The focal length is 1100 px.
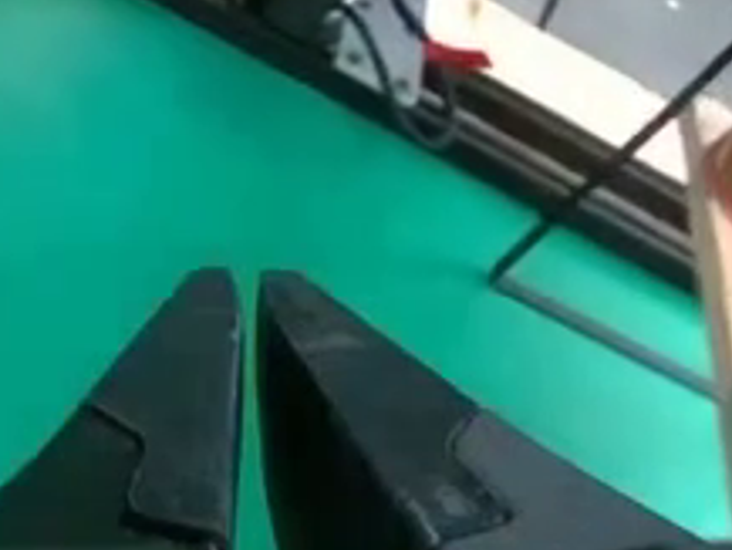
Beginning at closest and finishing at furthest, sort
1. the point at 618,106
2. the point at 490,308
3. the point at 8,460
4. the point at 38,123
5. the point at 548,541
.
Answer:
the point at 548,541 < the point at 8,460 < the point at 38,123 < the point at 490,308 < the point at 618,106

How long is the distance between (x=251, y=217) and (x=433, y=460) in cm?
45.6

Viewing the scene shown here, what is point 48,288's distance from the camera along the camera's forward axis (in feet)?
1.432

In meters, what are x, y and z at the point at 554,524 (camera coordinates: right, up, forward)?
(0.010, -0.014, 0.066)

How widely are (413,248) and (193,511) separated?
0.508 m

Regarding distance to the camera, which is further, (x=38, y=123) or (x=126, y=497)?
(x=38, y=123)

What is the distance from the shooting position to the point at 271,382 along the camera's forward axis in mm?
94

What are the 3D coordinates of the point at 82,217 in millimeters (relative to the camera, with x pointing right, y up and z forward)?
(-123, 24, 466)

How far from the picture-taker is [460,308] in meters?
0.563

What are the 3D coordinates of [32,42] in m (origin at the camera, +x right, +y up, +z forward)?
(-0.161, 0.112, 0.506)

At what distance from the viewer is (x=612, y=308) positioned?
627 mm

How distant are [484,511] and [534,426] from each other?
19.17 inches

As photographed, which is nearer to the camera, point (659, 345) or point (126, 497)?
point (126, 497)

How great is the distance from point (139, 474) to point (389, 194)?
0.521m

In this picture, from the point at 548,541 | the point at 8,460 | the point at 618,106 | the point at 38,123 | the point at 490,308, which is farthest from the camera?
the point at 618,106

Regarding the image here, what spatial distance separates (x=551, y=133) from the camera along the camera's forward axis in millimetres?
660

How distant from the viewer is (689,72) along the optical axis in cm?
278.0

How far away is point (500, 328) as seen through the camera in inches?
22.47

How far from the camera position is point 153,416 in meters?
0.074

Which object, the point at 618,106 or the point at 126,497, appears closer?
the point at 126,497

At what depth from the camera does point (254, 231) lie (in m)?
0.517

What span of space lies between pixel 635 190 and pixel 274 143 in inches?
8.94

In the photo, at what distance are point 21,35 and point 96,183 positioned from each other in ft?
0.299
